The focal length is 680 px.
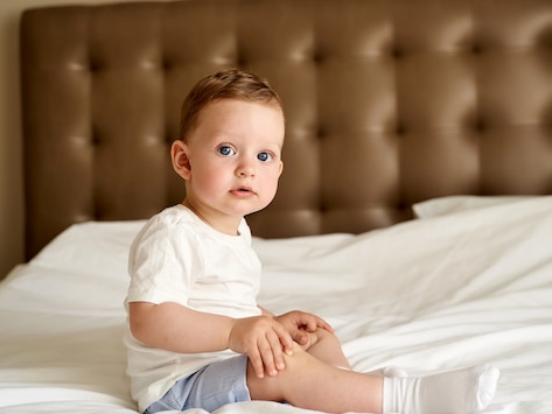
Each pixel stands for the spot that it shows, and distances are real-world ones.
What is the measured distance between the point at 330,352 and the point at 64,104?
59.6 inches

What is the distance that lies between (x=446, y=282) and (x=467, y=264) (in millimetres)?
89

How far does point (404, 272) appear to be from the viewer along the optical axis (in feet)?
5.66

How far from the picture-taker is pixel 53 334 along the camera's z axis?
142 centimetres

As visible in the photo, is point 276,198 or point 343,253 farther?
point 276,198

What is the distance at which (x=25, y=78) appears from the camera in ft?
7.47

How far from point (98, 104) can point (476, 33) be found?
1223mm

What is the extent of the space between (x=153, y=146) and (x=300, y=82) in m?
0.52

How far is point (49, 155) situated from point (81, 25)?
1.43 ft

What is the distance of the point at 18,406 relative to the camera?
97cm

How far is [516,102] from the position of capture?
6.74ft

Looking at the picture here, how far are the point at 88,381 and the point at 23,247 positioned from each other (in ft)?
4.86

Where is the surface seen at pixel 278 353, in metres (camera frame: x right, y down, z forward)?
(0.00, 0.20, 0.92)

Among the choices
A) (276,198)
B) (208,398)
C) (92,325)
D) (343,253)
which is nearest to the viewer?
(208,398)

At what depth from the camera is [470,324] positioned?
135cm

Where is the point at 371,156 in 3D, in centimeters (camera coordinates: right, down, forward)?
(30, -16, 212)

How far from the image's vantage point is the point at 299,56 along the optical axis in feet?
7.08

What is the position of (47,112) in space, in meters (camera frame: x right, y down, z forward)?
(-0.74, -0.31, 2.25)

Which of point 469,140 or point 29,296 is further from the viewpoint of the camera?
point 469,140

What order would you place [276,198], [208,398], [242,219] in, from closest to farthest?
1. [208,398]
2. [242,219]
3. [276,198]

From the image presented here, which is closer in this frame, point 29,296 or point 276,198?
point 29,296

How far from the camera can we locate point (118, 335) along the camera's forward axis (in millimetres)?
1407

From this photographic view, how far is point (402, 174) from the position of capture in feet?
6.96
